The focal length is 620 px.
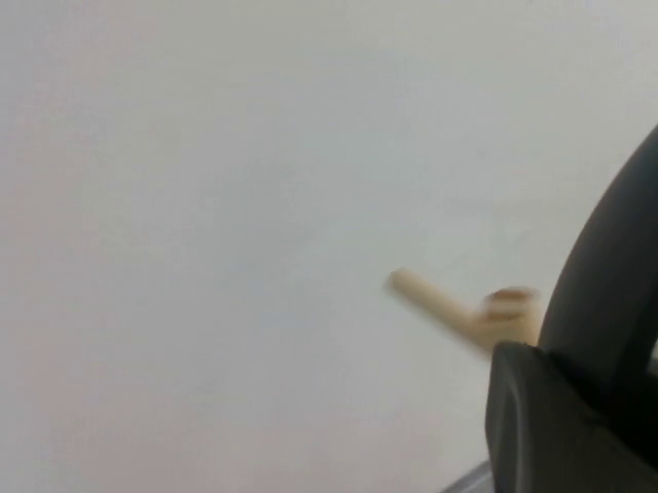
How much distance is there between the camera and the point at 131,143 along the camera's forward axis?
14.88 inches

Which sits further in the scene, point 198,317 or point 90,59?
point 198,317

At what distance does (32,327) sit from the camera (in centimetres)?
40.9

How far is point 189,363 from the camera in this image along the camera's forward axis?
458 mm

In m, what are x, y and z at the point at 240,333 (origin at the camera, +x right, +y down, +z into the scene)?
(-0.061, 0.058, 0.462)

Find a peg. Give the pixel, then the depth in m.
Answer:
(443, 305), 0.504 m

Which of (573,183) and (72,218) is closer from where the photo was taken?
(72,218)

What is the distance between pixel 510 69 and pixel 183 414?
0.347m

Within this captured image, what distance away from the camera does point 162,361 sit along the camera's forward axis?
0.450 m

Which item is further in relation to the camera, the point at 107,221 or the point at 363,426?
the point at 363,426

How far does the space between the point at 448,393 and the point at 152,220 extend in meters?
0.304

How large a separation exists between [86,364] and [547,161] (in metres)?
0.370

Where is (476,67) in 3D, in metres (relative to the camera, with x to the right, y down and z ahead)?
(0.106, -0.129, 0.432)

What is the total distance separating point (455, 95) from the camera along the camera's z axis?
436mm

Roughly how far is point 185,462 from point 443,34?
36.9 cm

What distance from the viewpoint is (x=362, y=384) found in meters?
0.517

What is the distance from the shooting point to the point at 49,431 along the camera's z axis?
0.443 metres

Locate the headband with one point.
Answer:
(610,278)

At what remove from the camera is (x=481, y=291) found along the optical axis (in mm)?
516
